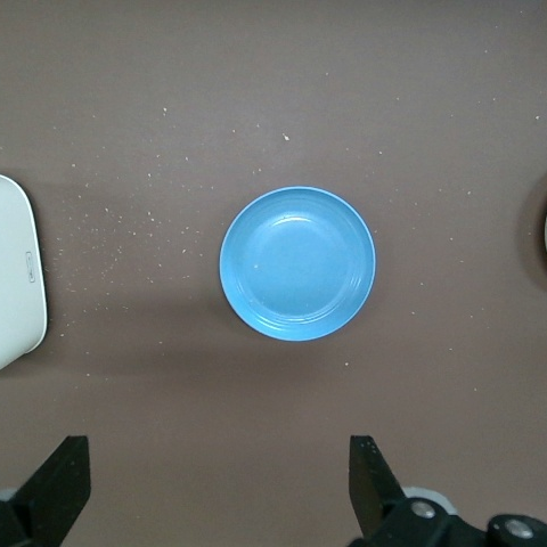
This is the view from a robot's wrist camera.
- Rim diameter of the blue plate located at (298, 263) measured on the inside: 18 cm
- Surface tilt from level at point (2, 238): 90 deg
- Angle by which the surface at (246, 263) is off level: 7 deg
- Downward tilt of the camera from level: 80 deg
